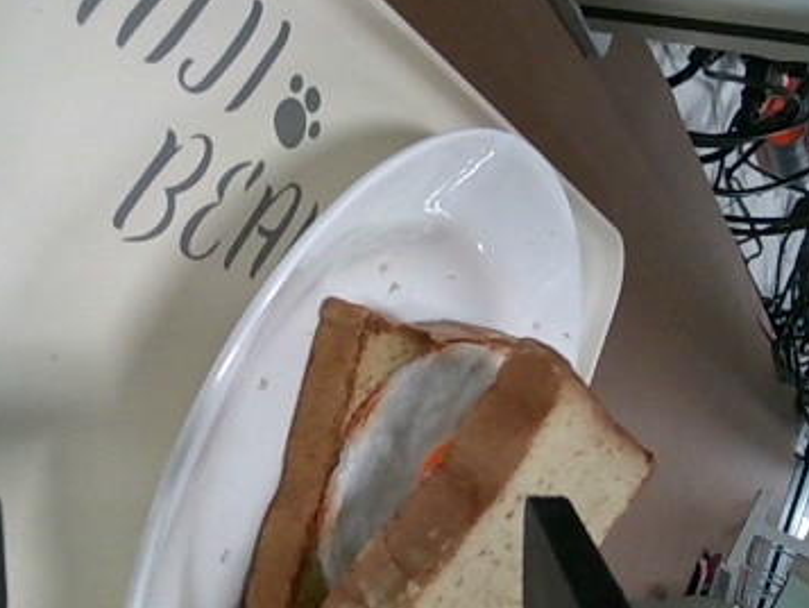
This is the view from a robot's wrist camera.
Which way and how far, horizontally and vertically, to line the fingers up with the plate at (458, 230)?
right by 5.7 centimetres; up by 3.4 centimetres
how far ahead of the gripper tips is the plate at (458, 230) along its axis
14.1 centimetres
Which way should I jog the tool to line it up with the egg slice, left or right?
right
